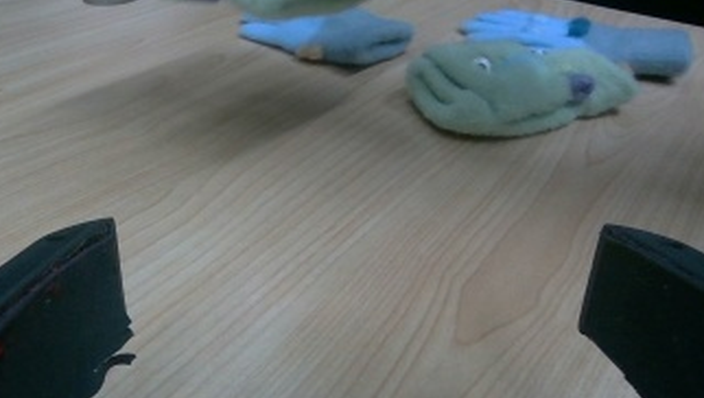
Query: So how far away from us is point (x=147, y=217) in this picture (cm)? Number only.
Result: 18.2
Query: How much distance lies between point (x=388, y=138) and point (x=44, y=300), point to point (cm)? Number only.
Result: 19.2
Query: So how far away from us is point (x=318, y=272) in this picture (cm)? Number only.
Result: 16.6
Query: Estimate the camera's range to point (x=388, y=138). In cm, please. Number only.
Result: 23.8
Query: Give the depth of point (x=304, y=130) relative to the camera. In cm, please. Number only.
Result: 24.2
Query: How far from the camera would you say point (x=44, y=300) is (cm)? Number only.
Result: 6.2
